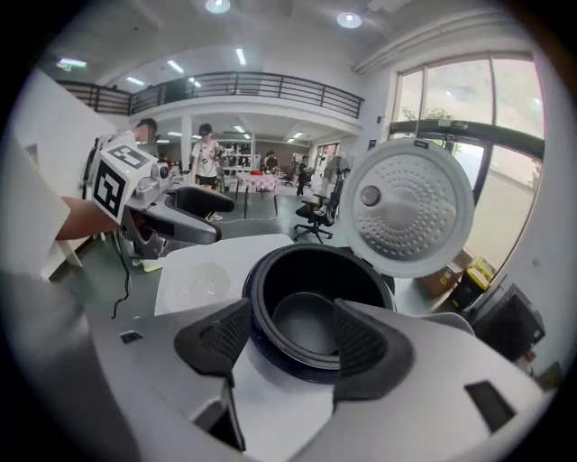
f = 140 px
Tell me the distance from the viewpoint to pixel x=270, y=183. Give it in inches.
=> 101.0 inches
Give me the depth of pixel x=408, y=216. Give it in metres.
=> 0.224 metres
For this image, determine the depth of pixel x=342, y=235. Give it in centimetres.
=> 265.6 centimetres
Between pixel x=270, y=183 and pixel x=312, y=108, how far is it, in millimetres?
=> 3270 millimetres
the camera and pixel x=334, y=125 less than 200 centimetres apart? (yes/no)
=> no
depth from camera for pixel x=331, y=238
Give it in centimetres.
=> 248.1 centimetres
